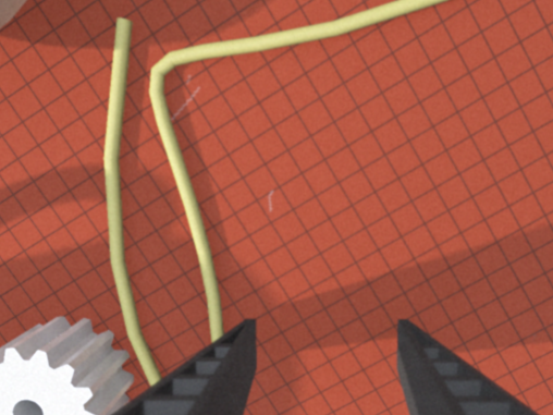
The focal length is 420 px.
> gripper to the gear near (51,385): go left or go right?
left
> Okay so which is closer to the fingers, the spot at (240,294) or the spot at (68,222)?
the spot at (240,294)
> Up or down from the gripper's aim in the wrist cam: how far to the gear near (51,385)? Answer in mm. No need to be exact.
down: 6 mm
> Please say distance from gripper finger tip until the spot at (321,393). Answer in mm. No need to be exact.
around 21 mm
